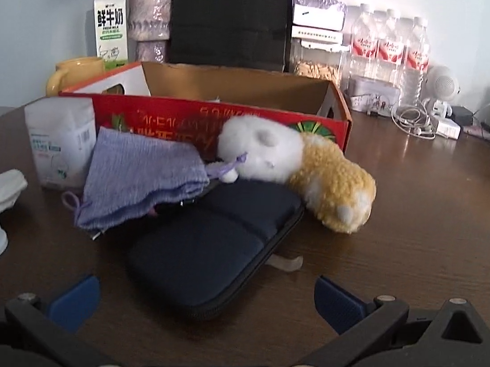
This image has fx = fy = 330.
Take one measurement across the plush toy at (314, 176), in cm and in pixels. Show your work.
Physical span: about 13.0 cm
Edges: (220, 134), (372, 203)
Apparent span = sqrt((372 - 220)^2 + (203 - 134)^2) = 167 px
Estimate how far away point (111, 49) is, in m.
0.68
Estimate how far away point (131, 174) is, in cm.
27.3
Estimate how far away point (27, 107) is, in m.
0.27
